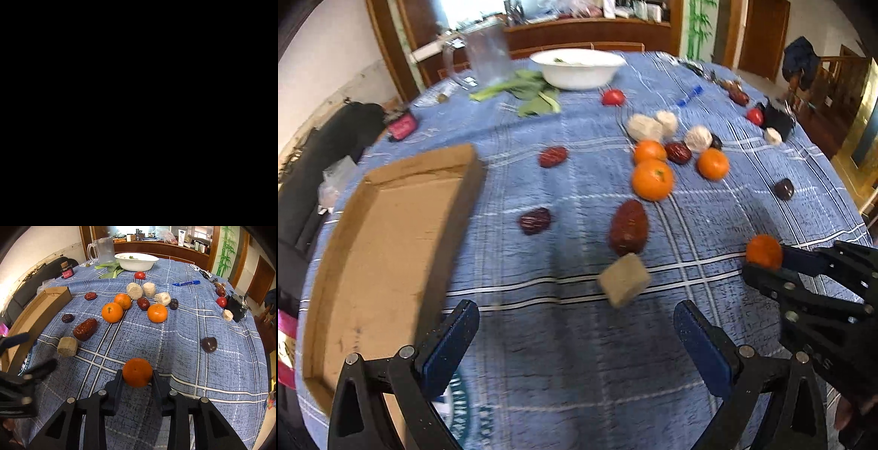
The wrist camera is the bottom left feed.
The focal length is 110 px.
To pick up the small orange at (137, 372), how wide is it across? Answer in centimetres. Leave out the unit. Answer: 3.1
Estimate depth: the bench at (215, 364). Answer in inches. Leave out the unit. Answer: 5.1
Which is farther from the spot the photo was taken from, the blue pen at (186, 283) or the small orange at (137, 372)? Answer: blue pen
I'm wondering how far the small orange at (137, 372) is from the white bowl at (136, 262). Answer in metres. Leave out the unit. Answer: 0.312
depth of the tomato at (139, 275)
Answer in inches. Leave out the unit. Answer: 9.7
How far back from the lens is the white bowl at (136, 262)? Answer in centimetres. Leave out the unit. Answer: 24.8
